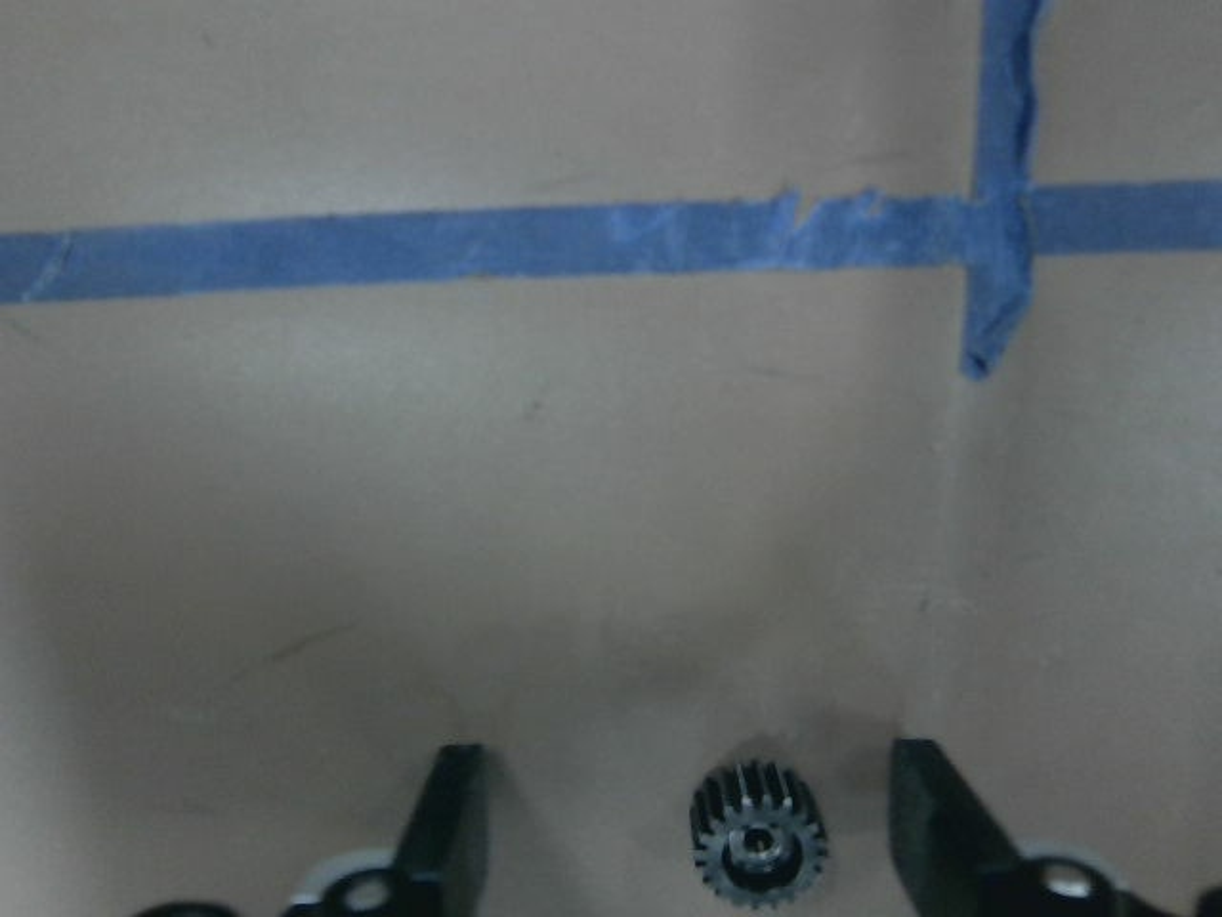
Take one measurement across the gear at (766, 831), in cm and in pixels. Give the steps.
Actual size ≈ 2.1 cm
Edge pixels: (695, 854), (817, 816)
Size in the image = √((817 − 695)² + (854 − 816)²) = 128 px
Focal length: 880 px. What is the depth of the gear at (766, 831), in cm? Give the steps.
Distance from the camera = focal length × actual size ÷ size in the image = 880 × 2.1 ÷ 128 = 14.4 cm
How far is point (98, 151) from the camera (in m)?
0.12
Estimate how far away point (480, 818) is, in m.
0.14
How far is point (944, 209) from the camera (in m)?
0.13
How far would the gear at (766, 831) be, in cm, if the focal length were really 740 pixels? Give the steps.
Distance from the camera = focal length × actual size ÷ size in the image = 740 × 2.1 ÷ 128 = 12.1 cm
